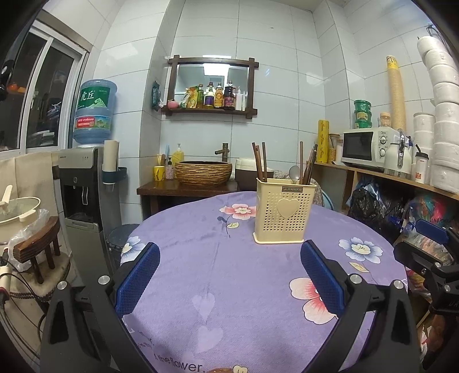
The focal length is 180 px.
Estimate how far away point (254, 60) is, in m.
1.238
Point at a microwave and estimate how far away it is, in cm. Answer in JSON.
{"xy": [365, 147], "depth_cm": 83.8}
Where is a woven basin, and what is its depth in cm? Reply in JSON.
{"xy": [193, 172], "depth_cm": 100.0}
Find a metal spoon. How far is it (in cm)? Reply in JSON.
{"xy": [294, 172], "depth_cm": 44.1}
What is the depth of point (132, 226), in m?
0.994
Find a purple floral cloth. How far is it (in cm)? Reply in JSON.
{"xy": [235, 303], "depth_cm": 23.0}
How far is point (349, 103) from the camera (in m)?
1.027
